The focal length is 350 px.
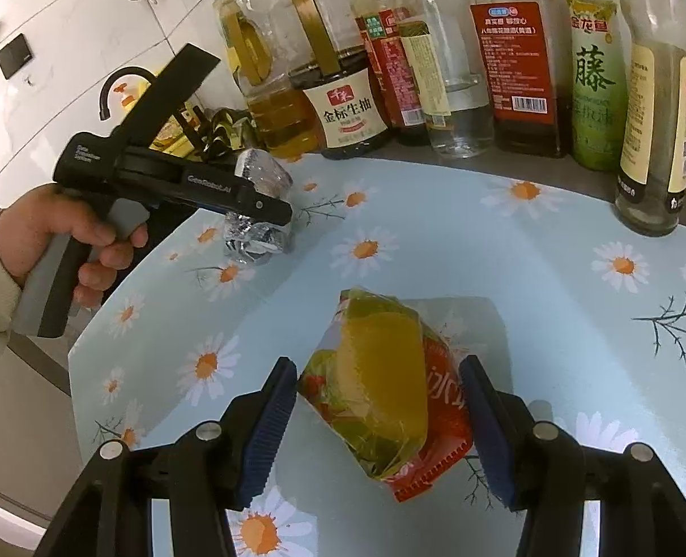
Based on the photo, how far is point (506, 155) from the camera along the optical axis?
11.00 inches

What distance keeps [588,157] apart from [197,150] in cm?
76.8

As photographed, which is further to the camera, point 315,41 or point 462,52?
point 315,41

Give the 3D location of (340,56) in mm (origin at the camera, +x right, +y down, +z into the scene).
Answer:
(-8, -232, 312)

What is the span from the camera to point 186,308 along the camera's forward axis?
30.1 cm

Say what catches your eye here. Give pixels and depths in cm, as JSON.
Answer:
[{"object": "black tap", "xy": [105, 97], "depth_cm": 49.2}, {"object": "foil wrapper", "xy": [260, 238], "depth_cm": 26.1}, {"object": "mat", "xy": [577, 312], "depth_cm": 15.7}]

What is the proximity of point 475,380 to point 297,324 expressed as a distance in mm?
155

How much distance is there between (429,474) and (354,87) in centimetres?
34.5

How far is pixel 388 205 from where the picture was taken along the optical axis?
288mm

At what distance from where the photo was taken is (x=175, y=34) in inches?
24.51

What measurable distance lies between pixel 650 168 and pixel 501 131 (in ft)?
0.510

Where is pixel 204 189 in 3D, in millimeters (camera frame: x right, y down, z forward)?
(-82, -52, 189)

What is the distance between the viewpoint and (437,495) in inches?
5.05

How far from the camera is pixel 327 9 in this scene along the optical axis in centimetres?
28.3

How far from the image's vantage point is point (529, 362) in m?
0.153

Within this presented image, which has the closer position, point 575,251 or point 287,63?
point 575,251

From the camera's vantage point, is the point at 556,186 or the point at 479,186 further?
the point at 479,186

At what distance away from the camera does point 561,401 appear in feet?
0.433
